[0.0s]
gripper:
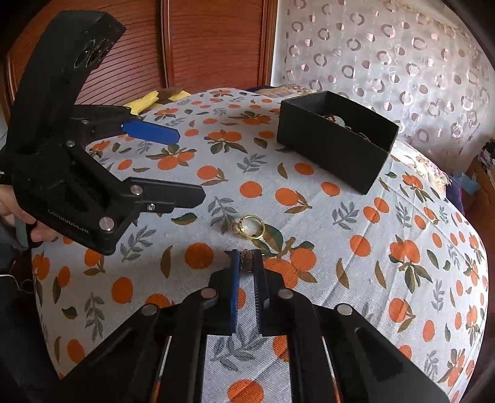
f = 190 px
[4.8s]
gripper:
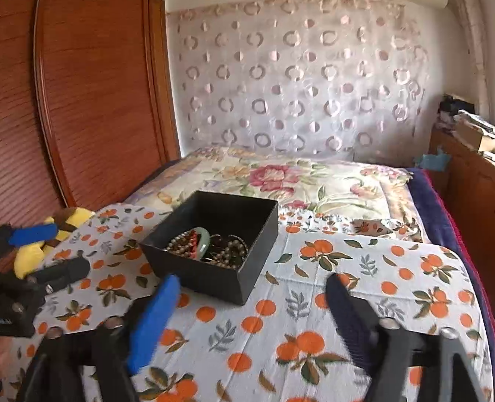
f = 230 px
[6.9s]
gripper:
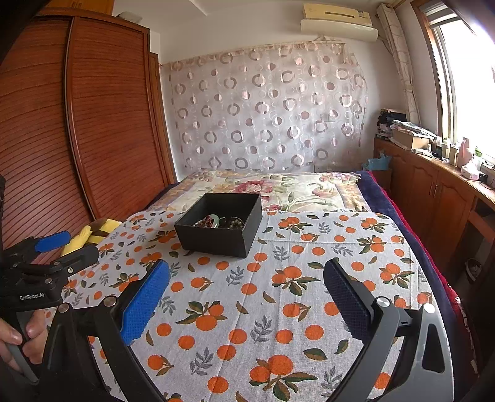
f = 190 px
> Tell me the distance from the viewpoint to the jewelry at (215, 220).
~0.339 m
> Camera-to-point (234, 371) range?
~0.143 m
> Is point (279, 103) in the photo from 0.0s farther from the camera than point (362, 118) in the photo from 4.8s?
No
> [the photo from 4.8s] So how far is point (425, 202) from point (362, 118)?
~1.153 m
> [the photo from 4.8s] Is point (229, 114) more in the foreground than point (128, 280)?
No
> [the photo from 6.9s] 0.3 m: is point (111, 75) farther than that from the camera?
Yes
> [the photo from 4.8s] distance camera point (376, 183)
~1.022 m
